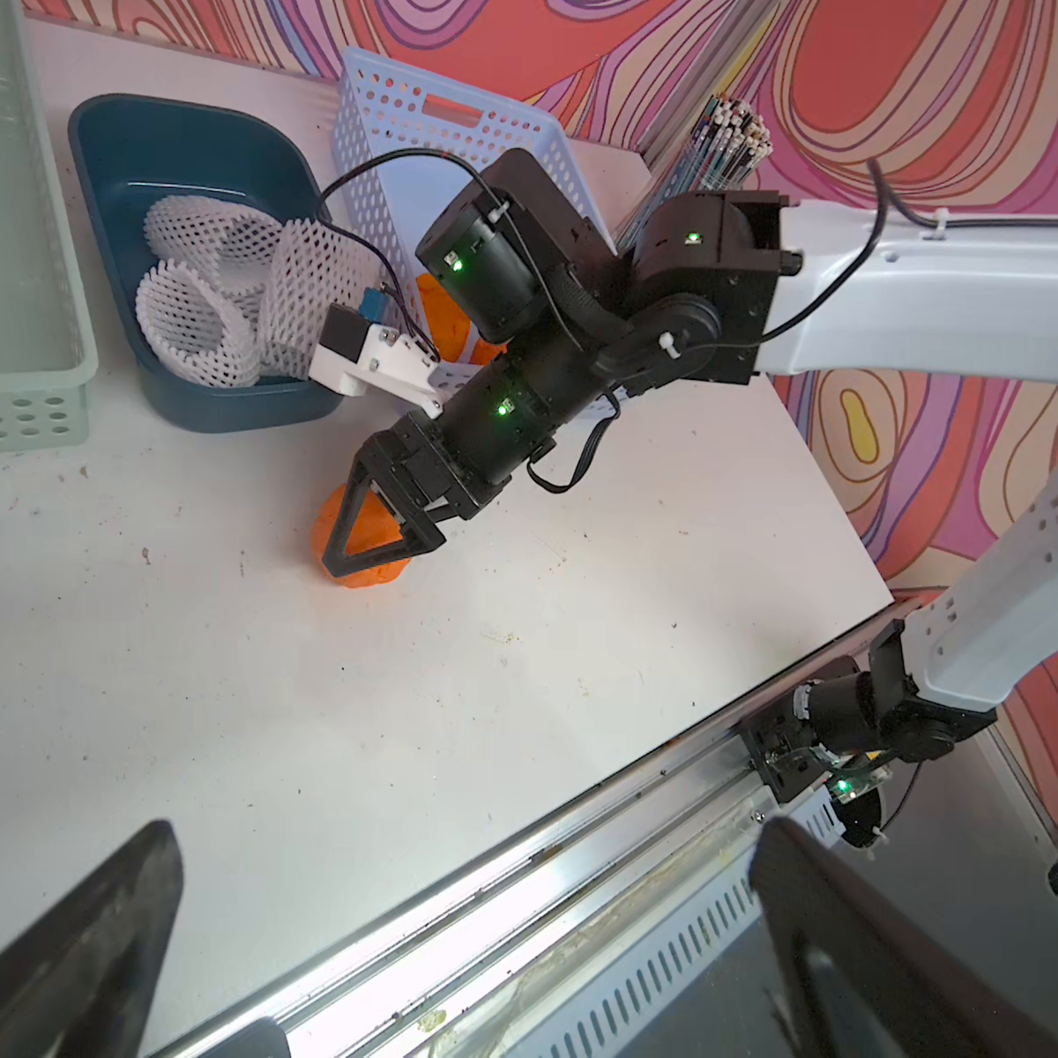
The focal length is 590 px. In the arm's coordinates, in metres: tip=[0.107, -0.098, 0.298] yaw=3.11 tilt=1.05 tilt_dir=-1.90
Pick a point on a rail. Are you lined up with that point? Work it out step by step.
Rail: at (533, 881)
Where the gripper would land if it went straight down: (225, 871)
Offset right in the picture ≈ 0.192 m
Offset up in the picture ≈ -0.004 m
Picture right, in the arm's axes = (cos(yaw), sin(yaw)) = (cos(3.11), sin(3.11)) = (-1.000, 0.032)
Picture up, in the arm's axes = (-sin(yaw), cos(yaw)) = (-0.032, -1.000)
Move = offset right × picture right + offset up × picture up = 0.192 × (-1.000, 0.032) + (-0.004) × (-0.032, -1.000) = (-0.192, 0.010) m
Target = tip + move = (0.107, -0.098) + (-0.192, 0.010) = (-0.085, -0.088) m
Distance to move = √((-0.192)² + 0.010²) = 0.192 m
Lined up (within 0.02 m)? 0.192 ≥ 0.02, so no
